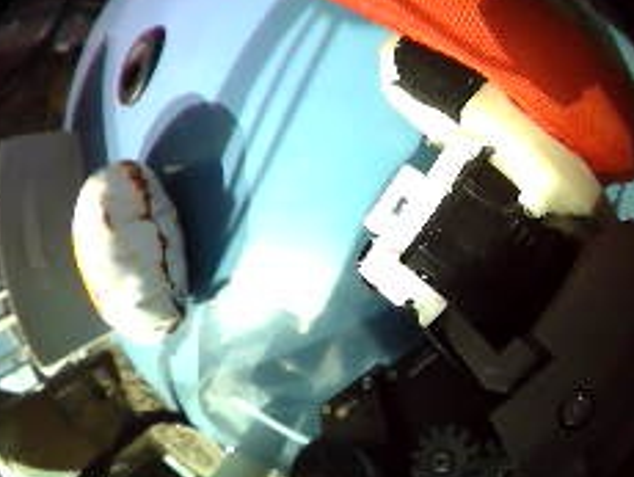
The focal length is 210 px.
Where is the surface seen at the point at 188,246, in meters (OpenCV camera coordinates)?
(-0.086, 0.005, 0.127)

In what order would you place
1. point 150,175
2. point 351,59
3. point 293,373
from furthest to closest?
point 293,373 → point 150,175 → point 351,59

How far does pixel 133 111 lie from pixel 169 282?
0.497ft

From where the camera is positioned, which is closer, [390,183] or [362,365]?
[390,183]

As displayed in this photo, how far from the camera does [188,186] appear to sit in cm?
11.3

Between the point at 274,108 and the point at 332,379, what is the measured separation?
0.492 ft

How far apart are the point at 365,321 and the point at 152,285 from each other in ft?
0.343

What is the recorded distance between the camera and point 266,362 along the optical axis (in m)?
0.130

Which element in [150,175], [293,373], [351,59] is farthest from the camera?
[293,373]

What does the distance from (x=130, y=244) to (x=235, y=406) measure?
20.0 cm

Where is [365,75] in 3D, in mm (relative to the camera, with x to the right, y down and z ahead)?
(20, -64, 69)

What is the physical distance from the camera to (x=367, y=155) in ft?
0.254

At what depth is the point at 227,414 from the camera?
0.190 metres

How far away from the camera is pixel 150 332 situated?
0.093 m

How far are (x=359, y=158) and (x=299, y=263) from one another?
5.5cm

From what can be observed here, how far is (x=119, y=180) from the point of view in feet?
0.240

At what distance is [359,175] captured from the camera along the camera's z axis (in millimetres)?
81

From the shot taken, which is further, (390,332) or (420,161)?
(390,332)

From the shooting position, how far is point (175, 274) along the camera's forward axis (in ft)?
0.316

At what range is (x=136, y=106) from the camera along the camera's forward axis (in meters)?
0.115

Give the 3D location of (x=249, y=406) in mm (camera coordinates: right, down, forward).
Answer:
(-63, 163, 161)

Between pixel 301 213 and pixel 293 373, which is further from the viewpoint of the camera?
pixel 293 373

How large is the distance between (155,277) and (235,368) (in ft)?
0.352
